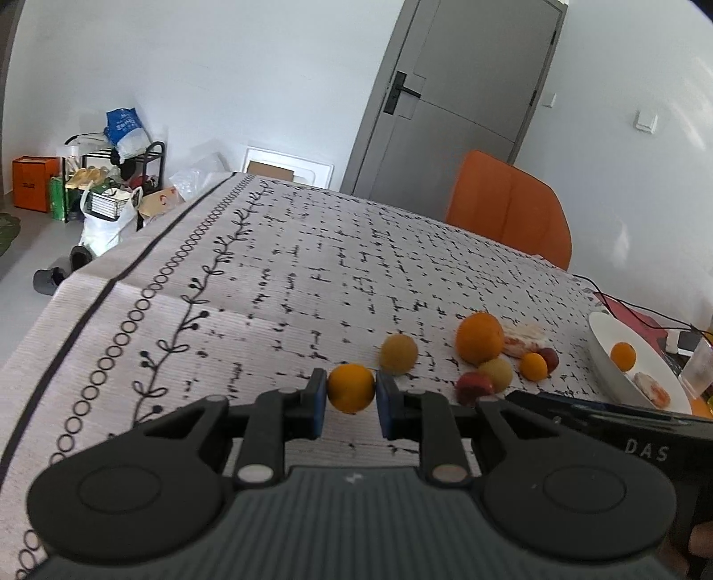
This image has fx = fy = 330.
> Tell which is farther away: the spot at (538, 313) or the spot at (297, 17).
the spot at (297, 17)
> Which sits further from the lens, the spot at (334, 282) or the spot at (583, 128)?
the spot at (583, 128)
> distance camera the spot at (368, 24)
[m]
1.194 metres
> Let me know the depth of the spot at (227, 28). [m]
1.139 metres
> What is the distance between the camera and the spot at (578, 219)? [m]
1.107 metres
